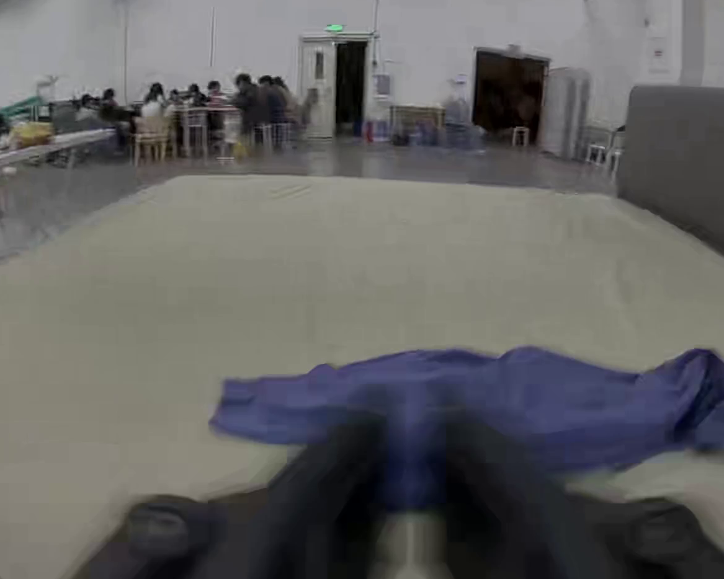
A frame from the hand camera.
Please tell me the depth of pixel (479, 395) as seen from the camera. approximately 35cm
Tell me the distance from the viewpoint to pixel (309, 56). approximately 590cm
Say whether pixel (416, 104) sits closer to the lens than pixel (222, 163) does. no
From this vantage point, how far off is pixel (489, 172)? approximately 425cm
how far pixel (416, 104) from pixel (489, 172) approximately 294cm
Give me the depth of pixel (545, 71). approximately 578cm
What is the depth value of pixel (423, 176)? approximately 383cm
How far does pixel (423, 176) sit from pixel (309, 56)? approximately 427cm
